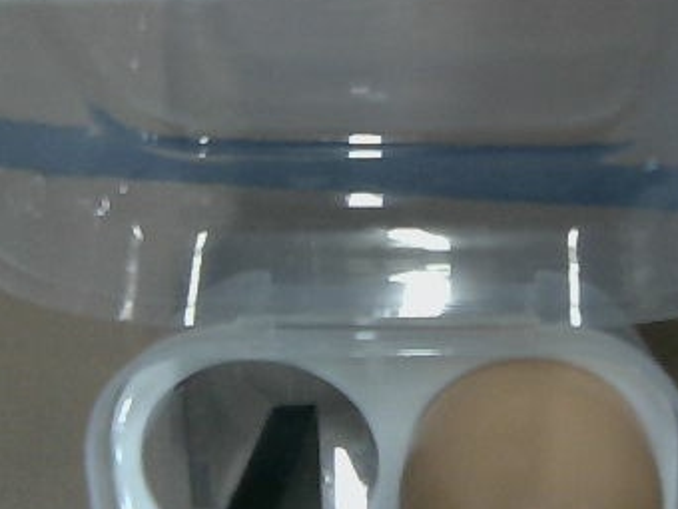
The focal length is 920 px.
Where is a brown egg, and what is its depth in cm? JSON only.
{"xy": [535, 494], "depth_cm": 13.5}
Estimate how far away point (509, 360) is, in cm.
15.2
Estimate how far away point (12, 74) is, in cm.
17.4
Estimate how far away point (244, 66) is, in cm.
17.3
